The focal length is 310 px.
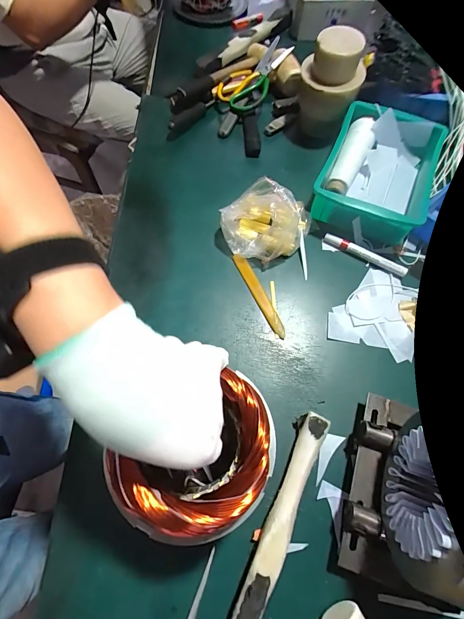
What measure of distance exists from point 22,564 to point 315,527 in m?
0.468

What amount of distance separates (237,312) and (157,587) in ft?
1.160

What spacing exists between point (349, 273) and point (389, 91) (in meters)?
0.330

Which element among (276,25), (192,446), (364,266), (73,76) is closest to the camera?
(192,446)

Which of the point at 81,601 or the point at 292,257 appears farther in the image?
the point at 292,257

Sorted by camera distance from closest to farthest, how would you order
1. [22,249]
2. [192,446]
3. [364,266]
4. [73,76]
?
1. [22,249]
2. [192,446]
3. [364,266]
4. [73,76]

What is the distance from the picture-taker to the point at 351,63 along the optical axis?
1.661 ft

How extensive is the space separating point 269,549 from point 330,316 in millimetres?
312

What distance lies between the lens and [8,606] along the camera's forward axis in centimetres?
44.5

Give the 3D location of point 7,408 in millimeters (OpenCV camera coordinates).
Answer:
(-353, 156, 487)

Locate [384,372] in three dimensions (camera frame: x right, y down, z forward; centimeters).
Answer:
(22.1, 9.1, 45.0)

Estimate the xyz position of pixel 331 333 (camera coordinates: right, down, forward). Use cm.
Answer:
(15.2, 3.6, 47.2)

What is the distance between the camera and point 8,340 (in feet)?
0.641

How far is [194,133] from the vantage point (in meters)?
0.634

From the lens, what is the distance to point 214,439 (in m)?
0.210

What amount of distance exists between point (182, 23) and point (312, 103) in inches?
17.87

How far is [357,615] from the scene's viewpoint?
318mm

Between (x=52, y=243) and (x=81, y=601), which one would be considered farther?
(x=81, y=601)

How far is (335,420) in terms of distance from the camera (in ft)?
1.394

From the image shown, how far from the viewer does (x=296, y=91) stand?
2.052ft

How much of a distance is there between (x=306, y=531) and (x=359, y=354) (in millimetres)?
240

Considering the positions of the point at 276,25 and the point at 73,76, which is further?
the point at 73,76

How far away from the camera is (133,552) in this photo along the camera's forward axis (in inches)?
14.70
